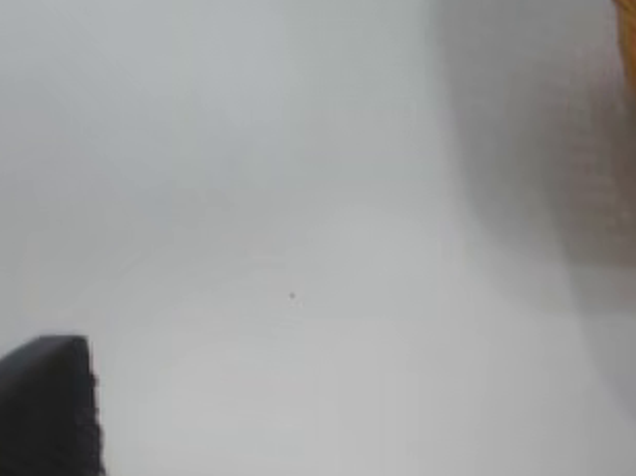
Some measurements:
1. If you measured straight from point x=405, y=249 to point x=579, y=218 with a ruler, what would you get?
Roughly 7.8 centimeters.
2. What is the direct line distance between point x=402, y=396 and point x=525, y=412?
Roughly 4.7 centimeters.
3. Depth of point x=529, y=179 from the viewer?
Roughly 46.8 centimeters.
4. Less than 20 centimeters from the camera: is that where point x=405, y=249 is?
No.
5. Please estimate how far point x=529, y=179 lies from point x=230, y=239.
Roughly 13.3 centimeters.
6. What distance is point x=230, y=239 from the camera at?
Roughly 45.3 centimeters.
